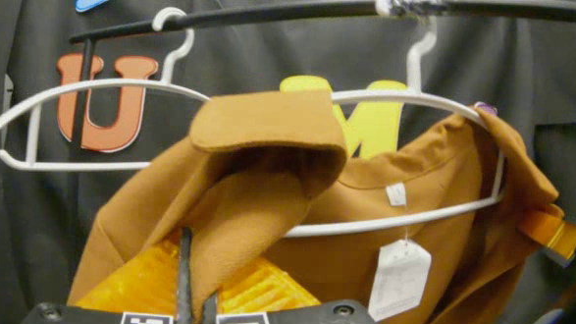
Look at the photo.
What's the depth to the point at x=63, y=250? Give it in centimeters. 75.0 cm
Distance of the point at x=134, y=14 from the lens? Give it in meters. 0.670 m
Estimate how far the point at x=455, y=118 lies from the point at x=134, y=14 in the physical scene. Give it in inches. 31.7 in
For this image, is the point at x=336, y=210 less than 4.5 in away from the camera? No
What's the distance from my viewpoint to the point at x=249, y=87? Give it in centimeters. 70.3 cm
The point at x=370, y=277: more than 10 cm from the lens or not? Yes
